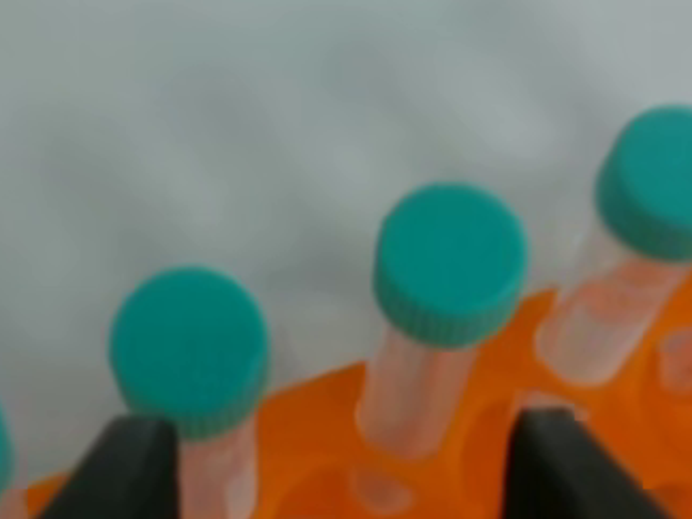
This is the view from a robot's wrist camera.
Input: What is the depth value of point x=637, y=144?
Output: approximately 7 in
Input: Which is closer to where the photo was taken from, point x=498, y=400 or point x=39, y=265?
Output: point x=498, y=400
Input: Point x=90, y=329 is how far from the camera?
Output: approximately 11 in
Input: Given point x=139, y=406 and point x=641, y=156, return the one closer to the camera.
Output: point x=139, y=406
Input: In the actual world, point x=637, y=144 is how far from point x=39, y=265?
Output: approximately 6 in
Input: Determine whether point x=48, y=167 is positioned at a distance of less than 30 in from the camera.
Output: yes
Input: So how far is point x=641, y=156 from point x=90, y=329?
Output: approximately 5 in
